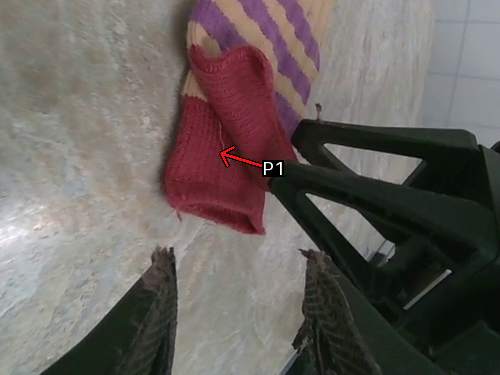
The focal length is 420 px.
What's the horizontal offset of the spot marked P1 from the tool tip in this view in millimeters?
left by 8
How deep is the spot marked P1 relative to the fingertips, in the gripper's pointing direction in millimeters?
83
